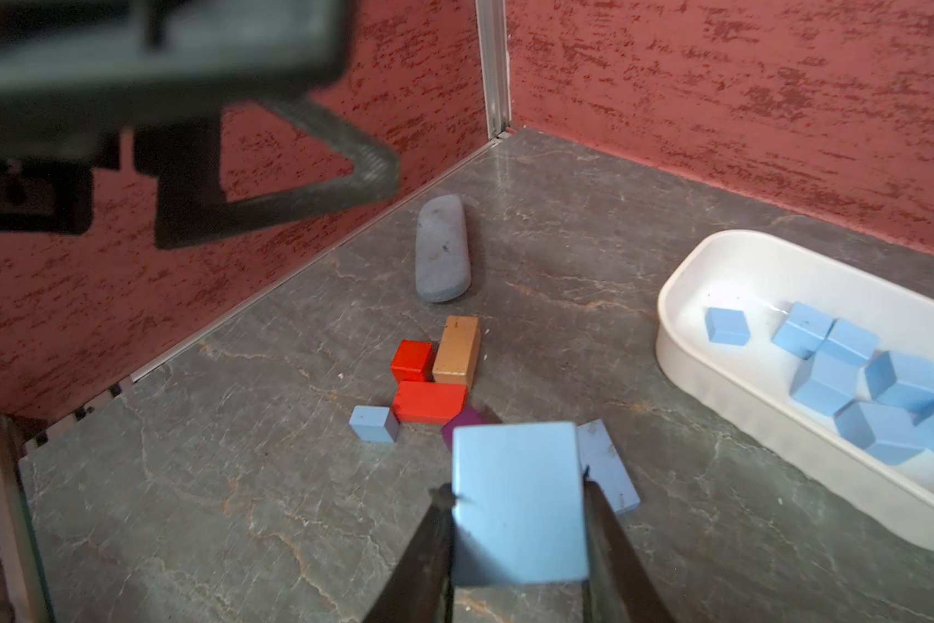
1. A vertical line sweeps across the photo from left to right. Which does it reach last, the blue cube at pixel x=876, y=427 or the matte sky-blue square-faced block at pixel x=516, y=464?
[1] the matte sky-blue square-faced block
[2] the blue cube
2
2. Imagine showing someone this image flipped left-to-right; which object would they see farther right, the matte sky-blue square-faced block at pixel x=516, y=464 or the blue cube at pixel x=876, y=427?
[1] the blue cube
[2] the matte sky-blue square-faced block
2
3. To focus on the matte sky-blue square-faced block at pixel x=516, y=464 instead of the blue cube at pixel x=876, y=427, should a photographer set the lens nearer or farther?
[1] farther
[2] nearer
2
